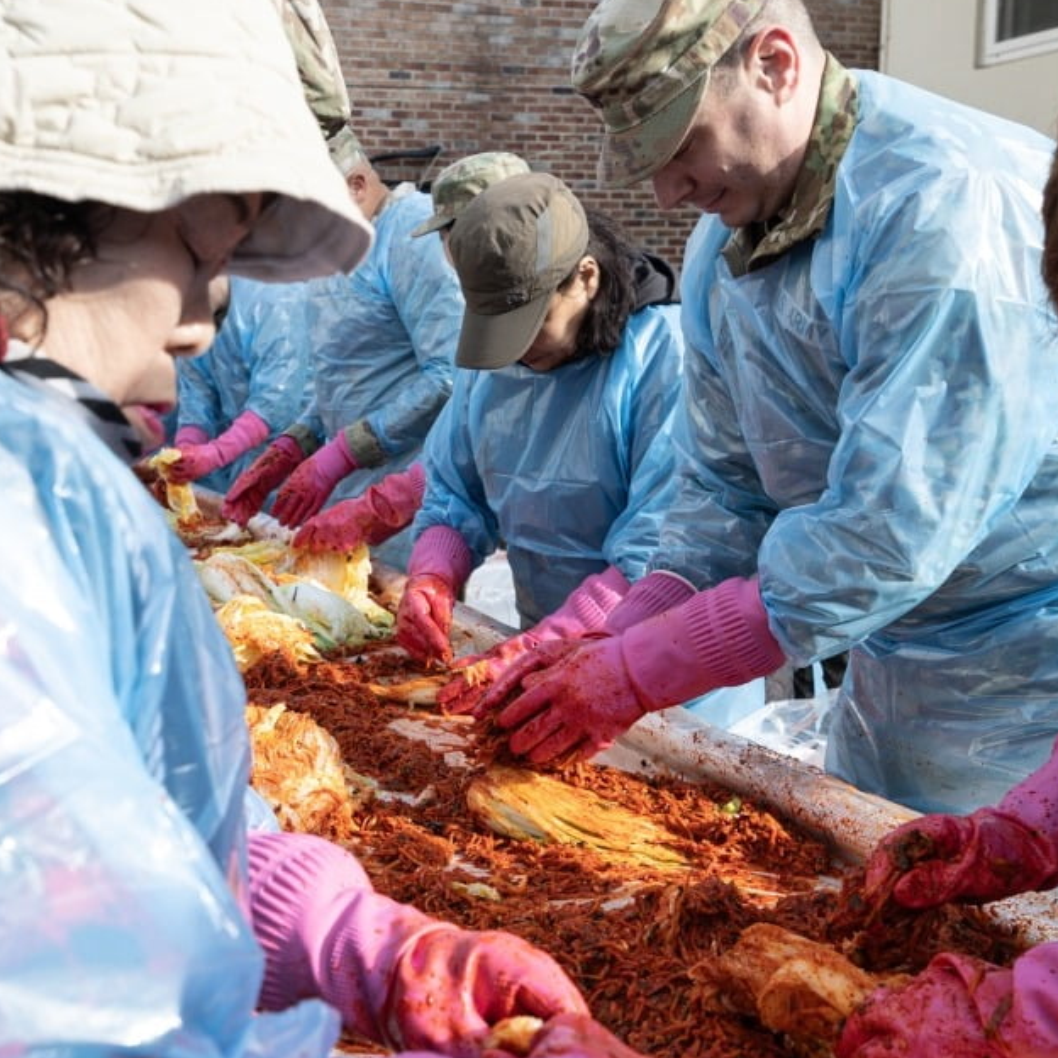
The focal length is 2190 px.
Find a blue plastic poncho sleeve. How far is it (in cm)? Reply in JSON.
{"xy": [882, 387], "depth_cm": 181.9}
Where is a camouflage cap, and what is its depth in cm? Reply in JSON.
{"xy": [668, 33], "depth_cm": 182.9}
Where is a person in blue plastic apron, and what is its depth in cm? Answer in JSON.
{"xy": [851, 407], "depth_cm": 185.9}
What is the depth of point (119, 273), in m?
1.11
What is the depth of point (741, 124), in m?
1.89
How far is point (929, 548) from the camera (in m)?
1.82
